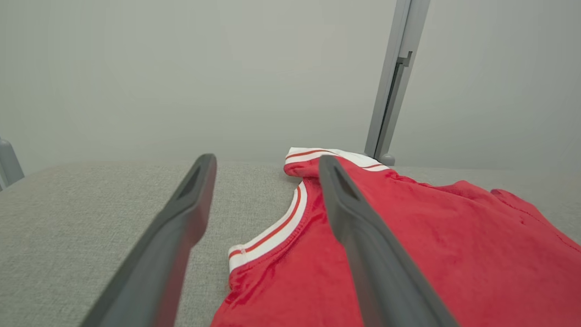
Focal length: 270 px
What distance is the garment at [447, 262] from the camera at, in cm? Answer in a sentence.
It's about 25.4 centimeters away.
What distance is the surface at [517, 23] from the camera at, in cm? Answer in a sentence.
It's about 58.5 centimeters away.
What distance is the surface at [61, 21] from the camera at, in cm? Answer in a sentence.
It's about 53.9 centimeters away.
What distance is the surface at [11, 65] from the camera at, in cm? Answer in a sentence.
It's about 58.1 centimeters away.
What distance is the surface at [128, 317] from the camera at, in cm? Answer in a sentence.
It's about 5.2 centimeters away.
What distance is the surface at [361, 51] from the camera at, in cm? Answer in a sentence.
It's about 60.4 centimeters away.
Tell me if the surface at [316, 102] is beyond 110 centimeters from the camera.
no
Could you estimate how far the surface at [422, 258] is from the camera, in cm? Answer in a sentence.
I'd say 25.5 centimeters.
